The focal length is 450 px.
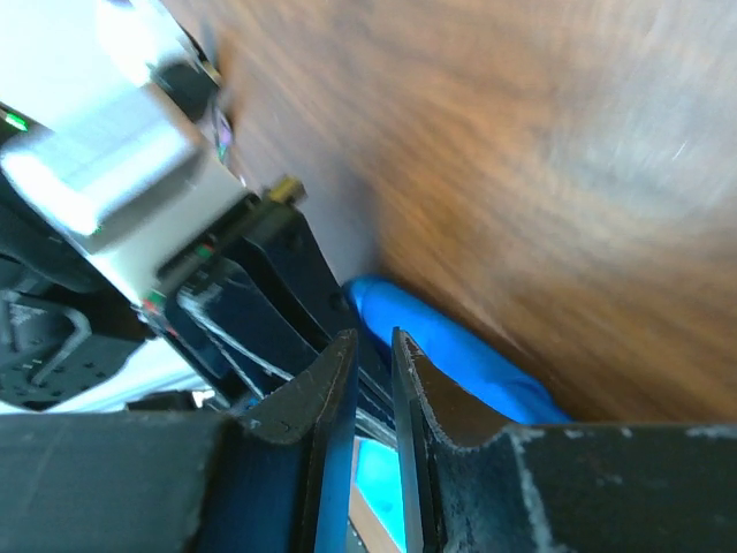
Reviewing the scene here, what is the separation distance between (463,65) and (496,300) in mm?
73

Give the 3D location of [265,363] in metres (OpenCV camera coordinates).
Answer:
(-0.041, 0.029, 0.164)

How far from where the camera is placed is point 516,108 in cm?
12.0

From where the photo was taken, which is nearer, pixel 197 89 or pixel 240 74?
pixel 197 89

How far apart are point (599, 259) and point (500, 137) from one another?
0.044 meters

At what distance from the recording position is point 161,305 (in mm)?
147

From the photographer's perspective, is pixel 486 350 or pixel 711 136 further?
pixel 486 350

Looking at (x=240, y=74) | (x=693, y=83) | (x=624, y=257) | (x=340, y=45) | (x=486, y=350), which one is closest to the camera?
(x=693, y=83)

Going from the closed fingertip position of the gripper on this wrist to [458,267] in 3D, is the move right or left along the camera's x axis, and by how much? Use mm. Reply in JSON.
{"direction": "right", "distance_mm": 30}

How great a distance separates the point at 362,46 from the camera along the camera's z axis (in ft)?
0.563

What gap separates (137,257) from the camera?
0.148 metres

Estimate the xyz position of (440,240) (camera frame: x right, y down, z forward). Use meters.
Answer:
(0.023, -0.016, 0.166)

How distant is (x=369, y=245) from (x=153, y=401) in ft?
1.116

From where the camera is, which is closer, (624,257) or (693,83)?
(693,83)

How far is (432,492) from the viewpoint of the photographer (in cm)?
5.2

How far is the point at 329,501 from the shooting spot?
0.069 meters

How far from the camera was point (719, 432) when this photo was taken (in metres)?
0.034

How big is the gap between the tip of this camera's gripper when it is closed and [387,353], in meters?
0.038

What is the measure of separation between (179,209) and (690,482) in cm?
15.6

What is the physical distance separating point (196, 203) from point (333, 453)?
115 mm

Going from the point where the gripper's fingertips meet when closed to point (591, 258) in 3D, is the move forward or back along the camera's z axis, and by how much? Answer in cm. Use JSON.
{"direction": "back", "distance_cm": 3.5}

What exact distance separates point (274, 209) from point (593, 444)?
14.9 centimetres

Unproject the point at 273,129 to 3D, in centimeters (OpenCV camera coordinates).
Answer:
(-6.3, -9.3, 27.3)

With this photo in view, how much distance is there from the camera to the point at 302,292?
0.563ft

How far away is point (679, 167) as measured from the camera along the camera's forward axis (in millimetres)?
91

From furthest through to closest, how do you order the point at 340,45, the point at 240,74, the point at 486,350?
the point at 240,74 > the point at 340,45 > the point at 486,350

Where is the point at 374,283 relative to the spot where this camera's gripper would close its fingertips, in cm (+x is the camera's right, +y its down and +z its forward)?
(0.0, -1.8, 4.1)
